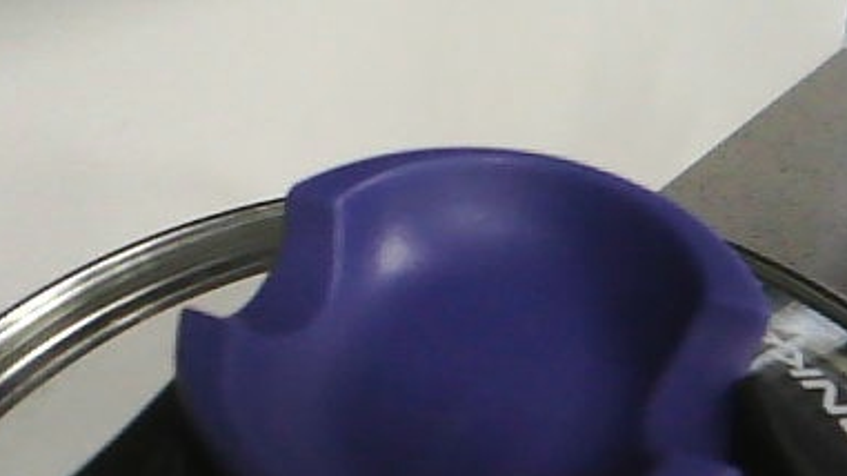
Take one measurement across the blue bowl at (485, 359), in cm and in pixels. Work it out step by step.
True span ≈ 5.5 cm
Edge pixels: (184, 318), (727, 415)
Apparent span = sqrt((727 - 184)^2 + (415 - 318)^2) = 552 px
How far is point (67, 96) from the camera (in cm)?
32.9
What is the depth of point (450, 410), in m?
0.115
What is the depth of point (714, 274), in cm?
11.9
